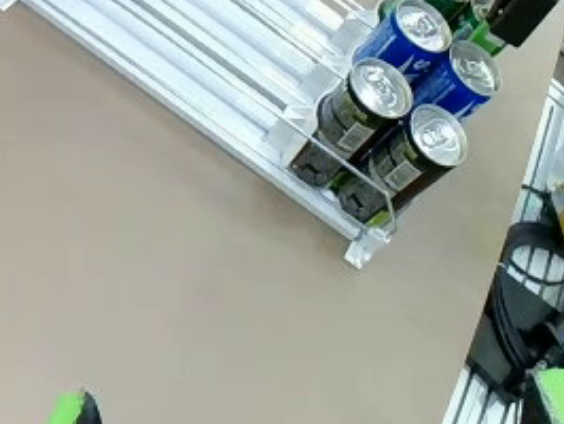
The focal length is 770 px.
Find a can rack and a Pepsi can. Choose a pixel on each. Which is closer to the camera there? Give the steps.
Can rack: pixel (227, 28), depth ≈ 67.9 cm
Pepsi can: pixel (412, 37), depth ≈ 56.8 cm
Comparison: 56.8 < 67.9
Closer to the camera: Pepsi can
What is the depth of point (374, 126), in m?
0.545
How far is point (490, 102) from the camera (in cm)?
80.0
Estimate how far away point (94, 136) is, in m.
0.576
